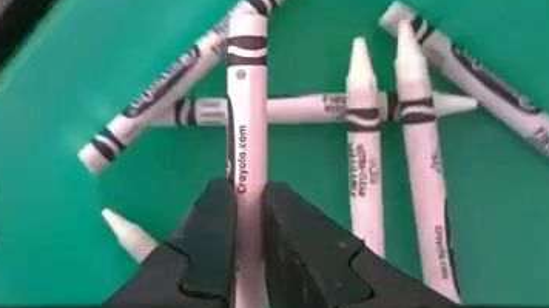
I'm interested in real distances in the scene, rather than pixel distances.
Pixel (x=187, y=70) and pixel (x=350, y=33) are 4.9 cm apart.
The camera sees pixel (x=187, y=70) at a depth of 14.1 cm.
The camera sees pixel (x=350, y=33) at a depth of 15.0 cm.
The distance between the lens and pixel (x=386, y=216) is 15.1 cm.
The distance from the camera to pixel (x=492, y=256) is 15.0 cm.
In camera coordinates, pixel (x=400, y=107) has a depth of 14.0 cm.
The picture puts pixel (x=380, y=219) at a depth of 13.9 cm.
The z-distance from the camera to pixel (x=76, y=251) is 15.3 cm.
